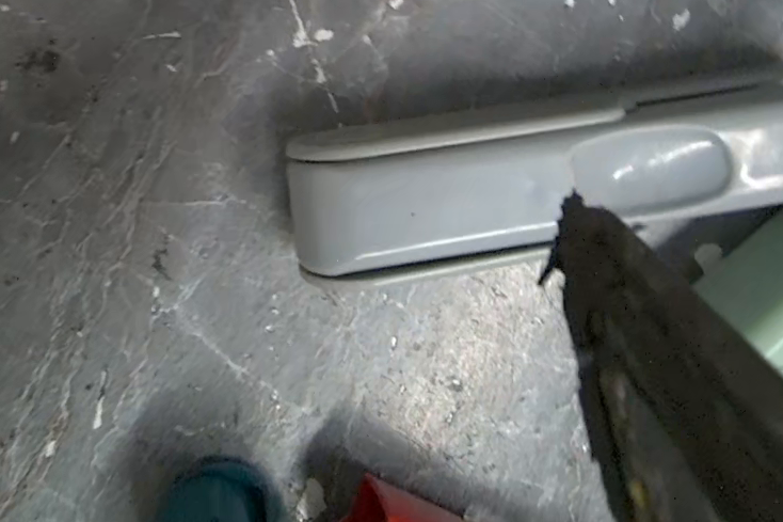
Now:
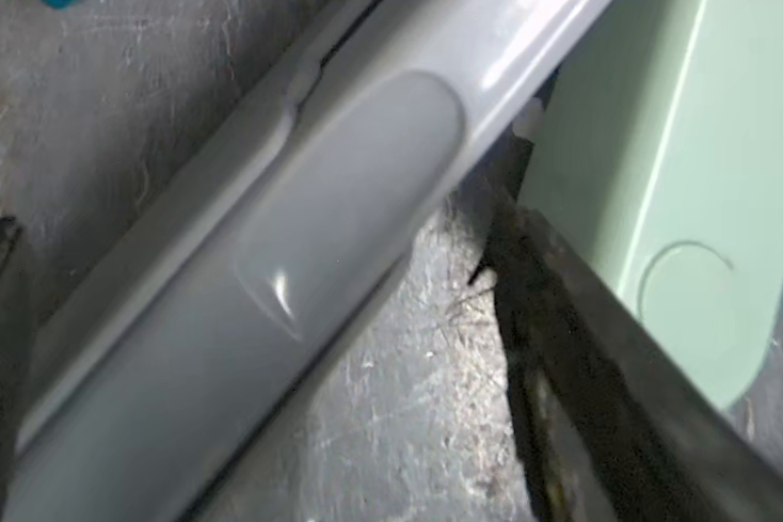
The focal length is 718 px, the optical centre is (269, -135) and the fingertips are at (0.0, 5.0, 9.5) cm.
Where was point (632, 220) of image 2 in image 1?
[773, 339]
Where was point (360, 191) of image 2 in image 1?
[650, 175]
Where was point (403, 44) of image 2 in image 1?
[716, 119]
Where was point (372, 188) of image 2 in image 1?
[658, 179]
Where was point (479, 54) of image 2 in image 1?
[753, 160]
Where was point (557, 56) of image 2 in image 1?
out of view
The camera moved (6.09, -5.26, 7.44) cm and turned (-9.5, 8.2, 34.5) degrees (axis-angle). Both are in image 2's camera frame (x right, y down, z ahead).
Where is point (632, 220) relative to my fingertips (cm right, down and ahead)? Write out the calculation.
Same point in image 1: (773, 339)
Lens distortion: small
With the camera's turn undone = (773, 339) rotated by (9.5, -8.2, -34.5) degrees = (733, -122)
Parallax in y = -122 - 220 = -342 px
Pixels from centre = -122 - (-135) = 13 px
Depth = (focal length · move down - pixels from centre · move ahead) / parallax = (718 · (-5.26) - 13 · 7.44) / (-342) = (-3776.68 - 96.72) / (-342) = -3873.4 / (-342) = 11.3 cm
Right of the camera ≈ 5.7 cm
Down from the camera ≈ 5.2 cm
From the fingertips = (right, down, depth) - fingertips = (5.7, 5.2, 11.3) - (0.0, 5.0, 9.5) = (5.7, 0.2, 1.8) cm
Between the fingers? no
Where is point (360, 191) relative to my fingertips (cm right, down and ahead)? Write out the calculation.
Same point in image 1: (650, 175)
Lens distortion: small
With the camera's turn undone = (650, 175) rotated by (9.5, -8.2, -34.5) degrees = (586, -178)
Parallax in y = -178 - 191 = -369 px
Pixels from centre = -178 - (-135) = -43 px
Depth = (focal length · move down - pixels from centre · move ahead) / parallax = (718 · (-5.26) - (-43) · 7.44) / (-369) = (-3776.68 - (-319.92)) / (-369) = -3456.76 / (-369) = 9.4 cm
Right of the camera ≈ 1.2 cm
Down from the camera ≈ 4.0 cm
From the fingertips = (right, down, depth) - fingertips = (1.2, 4.0, 9.4) - (0.0, 5.0, 9.5) = (1.2, -1.0, -0.1) cm
Between the fingers? maybe
